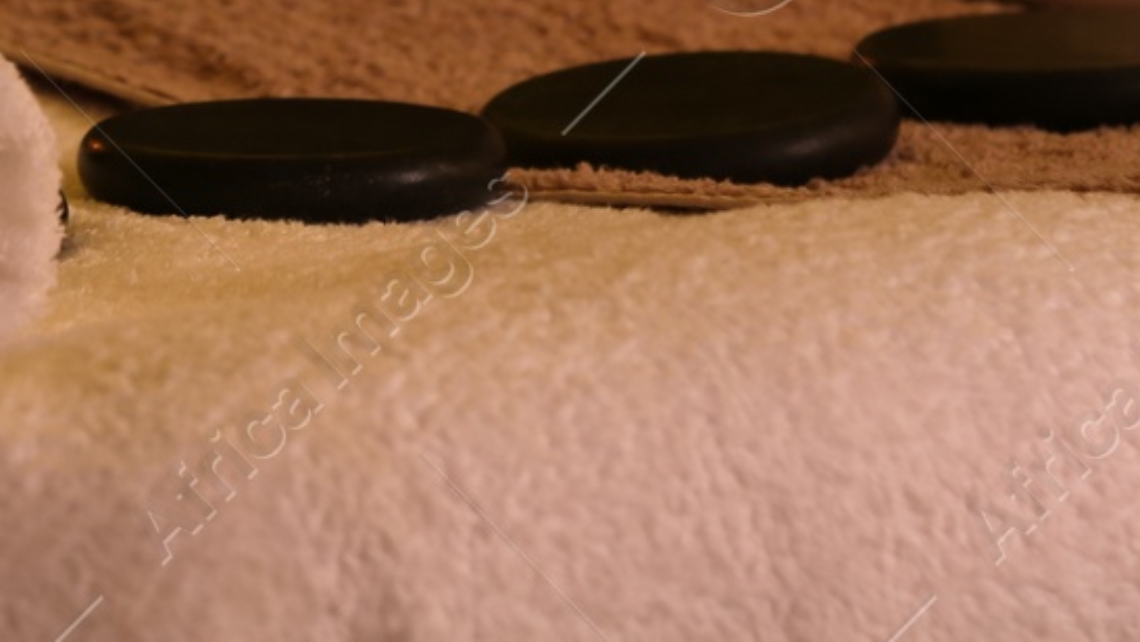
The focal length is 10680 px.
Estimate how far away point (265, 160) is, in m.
2.196
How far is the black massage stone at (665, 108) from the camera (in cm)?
221.8
